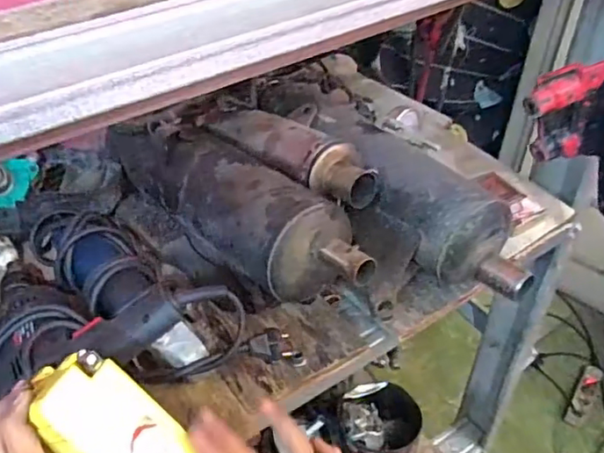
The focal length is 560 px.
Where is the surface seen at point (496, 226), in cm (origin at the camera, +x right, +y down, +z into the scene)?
(20.4, 0.0, 60.9)

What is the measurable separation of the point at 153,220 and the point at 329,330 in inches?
10.47

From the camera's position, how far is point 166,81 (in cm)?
27.5

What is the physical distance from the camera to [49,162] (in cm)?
80.9

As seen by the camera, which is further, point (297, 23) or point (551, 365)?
point (551, 365)

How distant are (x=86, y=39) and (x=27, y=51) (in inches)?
1.03

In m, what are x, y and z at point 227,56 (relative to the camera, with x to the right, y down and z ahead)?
(-0.038, -0.086, 0.289)

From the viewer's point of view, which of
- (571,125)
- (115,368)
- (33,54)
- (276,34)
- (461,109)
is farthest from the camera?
(461,109)

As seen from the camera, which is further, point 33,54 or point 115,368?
point 115,368

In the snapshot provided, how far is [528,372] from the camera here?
1.716 meters

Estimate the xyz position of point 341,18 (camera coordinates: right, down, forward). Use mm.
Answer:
(21, -115, 320)

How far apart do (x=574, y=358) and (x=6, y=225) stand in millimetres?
1693

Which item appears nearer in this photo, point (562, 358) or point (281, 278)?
point (281, 278)

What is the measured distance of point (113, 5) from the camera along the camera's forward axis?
0.273 metres

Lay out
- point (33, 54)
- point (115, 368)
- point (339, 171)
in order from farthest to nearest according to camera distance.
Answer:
point (339, 171) → point (115, 368) → point (33, 54)

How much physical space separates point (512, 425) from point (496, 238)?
1.174 metres

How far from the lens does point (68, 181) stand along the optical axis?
786 millimetres

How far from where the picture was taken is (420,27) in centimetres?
99.0

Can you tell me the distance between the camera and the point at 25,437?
35.1 cm

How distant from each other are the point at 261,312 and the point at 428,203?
217mm

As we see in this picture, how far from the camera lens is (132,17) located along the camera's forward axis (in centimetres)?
27.0

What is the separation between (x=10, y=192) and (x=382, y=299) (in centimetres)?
50.6

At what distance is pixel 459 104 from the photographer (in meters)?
1.922
